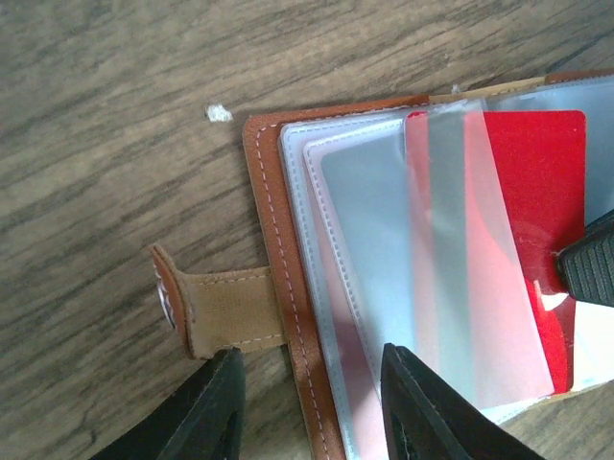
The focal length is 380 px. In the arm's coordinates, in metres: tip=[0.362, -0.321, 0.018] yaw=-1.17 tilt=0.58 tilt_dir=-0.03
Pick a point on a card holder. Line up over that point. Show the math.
Card holder: at (288, 287)
Where the gripper would land: (309, 366)
Gap right in the image ≈ -0.005 m
Gap up in the image ≈ 0.021 m
Image right, in the arm's axes = (cos(yaw), sin(yaw)) = (cos(-1.17), sin(-1.17)) = (0.390, -0.921)
Image up, in the arm's axes = (-sin(yaw), cos(yaw)) = (0.921, 0.390)
Move = gap right × image right + gap up × image up = -0.005 × (0.390, -0.921) + 0.021 × (0.921, 0.390) = (0.017, 0.013) m
New position = tip + move = (0.362, -0.321) + (0.017, 0.013) = (0.379, -0.308) m
Distance to move = √(0.017² + 0.013²) = 0.021 m
Lined up already (within 0.02 m)? 0.021 ≥ 0.02, so no
